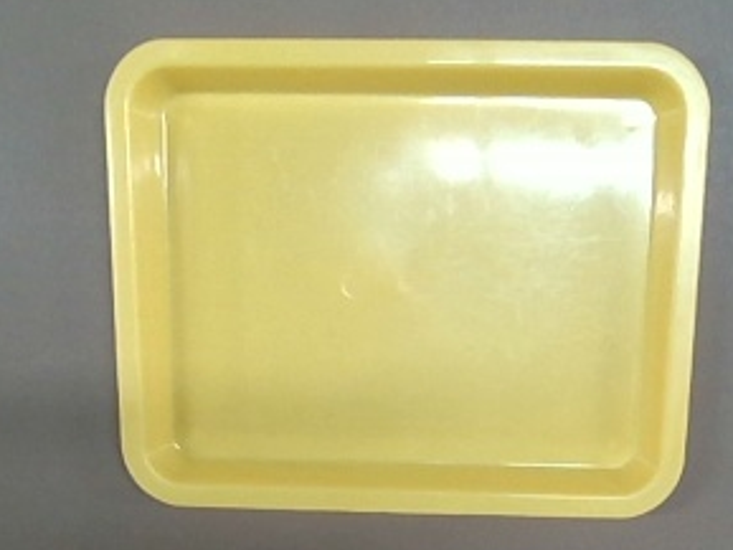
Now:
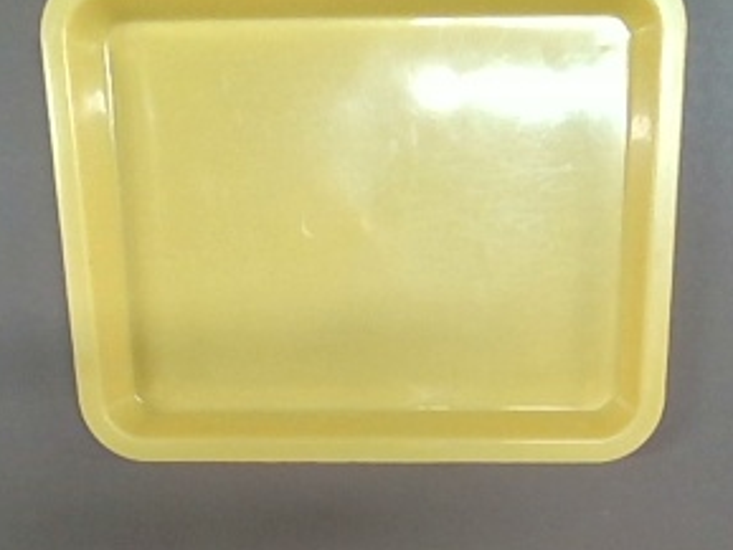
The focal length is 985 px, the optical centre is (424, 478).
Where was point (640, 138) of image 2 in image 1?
[664, 212]
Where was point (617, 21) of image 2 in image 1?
[644, 105]
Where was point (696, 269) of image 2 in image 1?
[715, 337]
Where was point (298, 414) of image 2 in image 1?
[330, 465]
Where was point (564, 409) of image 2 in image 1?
[586, 466]
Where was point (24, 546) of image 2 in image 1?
out of view
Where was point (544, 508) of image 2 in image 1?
out of view
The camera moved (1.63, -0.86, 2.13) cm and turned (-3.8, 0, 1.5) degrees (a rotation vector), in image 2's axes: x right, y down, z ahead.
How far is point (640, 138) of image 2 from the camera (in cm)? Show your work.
In image 1: (664, 212)
Lens distortion: small
Corrected for the turn = (664, 212) rotated by (3.8, 0, -1.5) degrees = (661, 134)
Shift in x = 661 - 640 = 21 px
Pixels from centre = 661 - 424 = 237 px
Depth = (focal length * move right - pixels from centre * move ahead) / shift = (985 * 1.63 - 237 * 2.13) / 21 = (1605.55 - 504.81) / 21 = 1100.74 / 21 = 52.4 cm
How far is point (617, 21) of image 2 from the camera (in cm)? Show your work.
In image 1: (644, 105)
Lens distortion: small
Corrected for the turn = (644, 105) rotated by (3.8, 0, -1.5) degrees = (639, 22)
Shift in x = 639 - 617 = 22 px
Pixels from centre = 639 - 424 = 215 px
Depth = (focal length * move right - pixels from centre * move ahead) / shift = (985 * 1.63 - 215 * 2.13) / 22 = (1605.55 - 457.95) / 22 = 1147.6 / 22 = 52.2 cm
